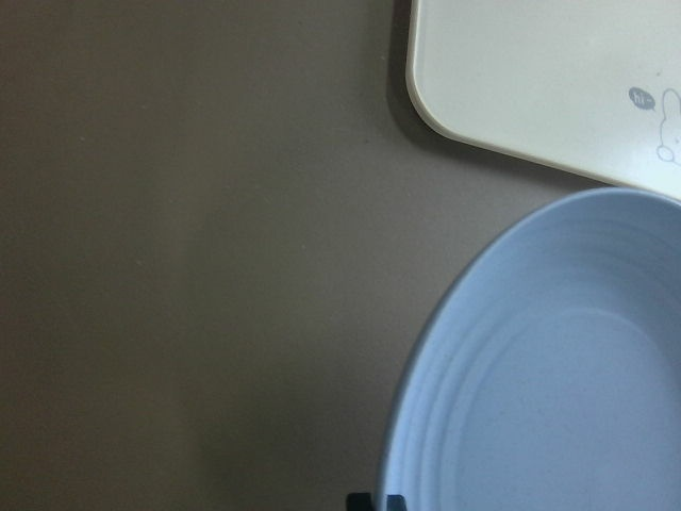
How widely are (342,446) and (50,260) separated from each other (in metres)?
0.160

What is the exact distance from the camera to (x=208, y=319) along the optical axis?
9.08 inches

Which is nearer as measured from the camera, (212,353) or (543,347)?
(543,347)

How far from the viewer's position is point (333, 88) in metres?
0.274

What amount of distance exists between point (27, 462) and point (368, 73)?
25.0cm

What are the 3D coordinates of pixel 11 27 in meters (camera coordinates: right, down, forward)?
(-0.143, -0.100, 0.213)

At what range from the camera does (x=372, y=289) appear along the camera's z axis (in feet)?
0.882

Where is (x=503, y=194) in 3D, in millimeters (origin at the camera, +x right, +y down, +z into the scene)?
(103, -41, 314)

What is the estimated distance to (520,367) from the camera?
189 mm

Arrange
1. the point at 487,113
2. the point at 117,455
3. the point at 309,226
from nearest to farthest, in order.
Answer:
the point at 117,455 → the point at 309,226 → the point at 487,113

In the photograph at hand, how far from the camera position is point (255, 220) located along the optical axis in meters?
0.247

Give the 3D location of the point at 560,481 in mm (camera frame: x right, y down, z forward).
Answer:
(84, 86, 190)

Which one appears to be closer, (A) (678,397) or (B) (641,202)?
(B) (641,202)

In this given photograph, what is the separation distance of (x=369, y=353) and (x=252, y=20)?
18.6 cm

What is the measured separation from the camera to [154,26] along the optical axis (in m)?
0.239

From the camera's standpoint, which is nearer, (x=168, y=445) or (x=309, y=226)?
(x=168, y=445)

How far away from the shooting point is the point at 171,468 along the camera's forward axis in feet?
0.707

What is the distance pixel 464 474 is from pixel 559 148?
0.800 feet

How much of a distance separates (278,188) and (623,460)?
0.644 feet

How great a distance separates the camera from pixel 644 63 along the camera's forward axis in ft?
1.274

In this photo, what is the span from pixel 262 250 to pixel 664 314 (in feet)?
0.604

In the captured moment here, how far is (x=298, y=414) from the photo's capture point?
243 millimetres

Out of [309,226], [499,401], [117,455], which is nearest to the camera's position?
[499,401]
